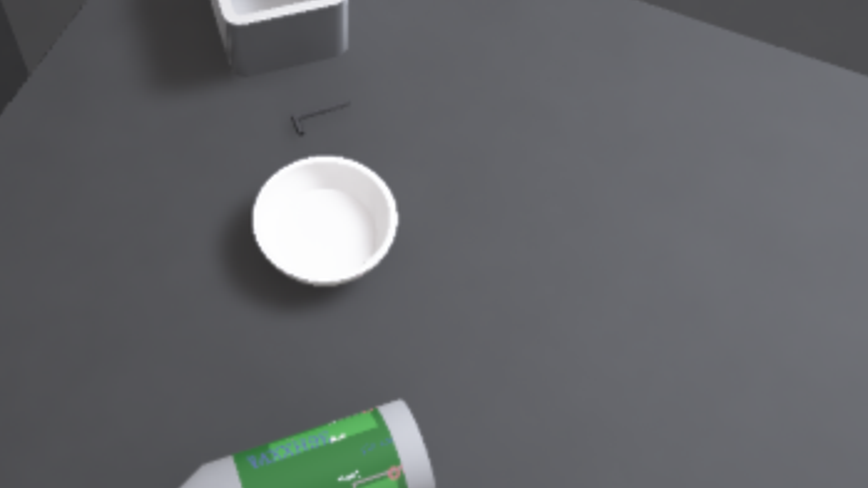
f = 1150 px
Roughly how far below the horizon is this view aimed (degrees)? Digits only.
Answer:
61
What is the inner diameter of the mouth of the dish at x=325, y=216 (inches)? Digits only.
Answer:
3.4
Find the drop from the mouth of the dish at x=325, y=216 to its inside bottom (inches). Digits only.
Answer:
0.8
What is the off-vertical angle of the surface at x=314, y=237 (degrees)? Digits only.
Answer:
90
